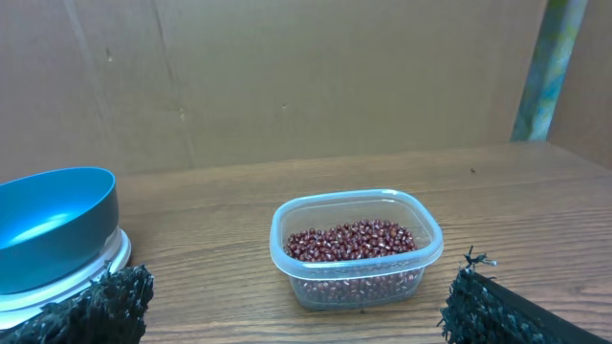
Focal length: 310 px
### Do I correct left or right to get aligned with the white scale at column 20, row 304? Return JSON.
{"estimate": "left"}

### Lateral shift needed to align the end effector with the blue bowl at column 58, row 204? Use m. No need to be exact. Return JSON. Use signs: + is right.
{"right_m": -0.31}

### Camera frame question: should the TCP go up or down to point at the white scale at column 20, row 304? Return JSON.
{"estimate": "down"}

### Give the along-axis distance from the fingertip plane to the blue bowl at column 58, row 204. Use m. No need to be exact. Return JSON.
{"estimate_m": 0.26}

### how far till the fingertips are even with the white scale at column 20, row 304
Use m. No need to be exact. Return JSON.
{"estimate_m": 0.14}

